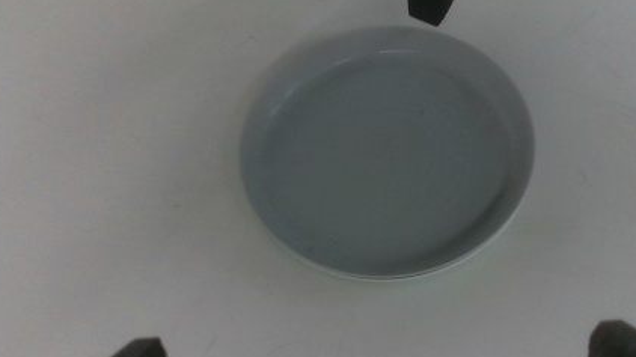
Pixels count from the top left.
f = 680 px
> Please report the distance between the lens and the point at (x=216, y=169). Measure in mm.
475
> Q: distance between the point at (x=11, y=271) and the point at (x=166, y=64)? Measure in mm.
185
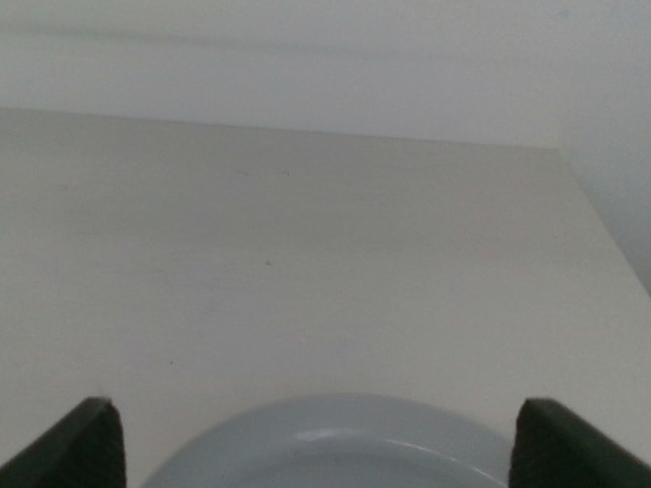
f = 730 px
> Please report the distance between the lens and the point at (x=46, y=469). Measure in mm.
87
> Q: distance between the point at (x=239, y=396) and the point at (x=466, y=387)? Measure in mm.
112
